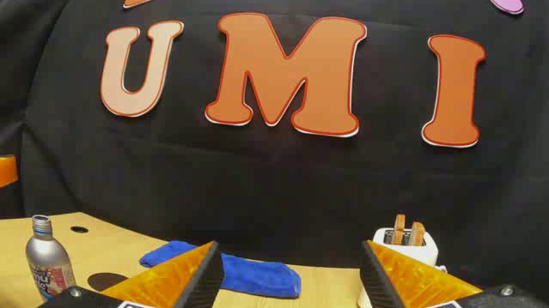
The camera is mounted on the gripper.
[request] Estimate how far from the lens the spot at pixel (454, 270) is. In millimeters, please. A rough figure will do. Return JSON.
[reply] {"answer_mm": 532}
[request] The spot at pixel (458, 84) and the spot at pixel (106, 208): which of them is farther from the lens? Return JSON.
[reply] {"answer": "spot at pixel (106, 208)"}
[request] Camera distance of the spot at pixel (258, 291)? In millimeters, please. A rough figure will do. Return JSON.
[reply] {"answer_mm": 482}
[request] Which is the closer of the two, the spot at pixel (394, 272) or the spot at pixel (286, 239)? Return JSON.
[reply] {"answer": "spot at pixel (394, 272)"}
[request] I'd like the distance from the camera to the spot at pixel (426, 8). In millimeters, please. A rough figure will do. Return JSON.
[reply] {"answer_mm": 511}
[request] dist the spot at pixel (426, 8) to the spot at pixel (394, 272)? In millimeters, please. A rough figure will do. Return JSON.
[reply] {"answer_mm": 694}
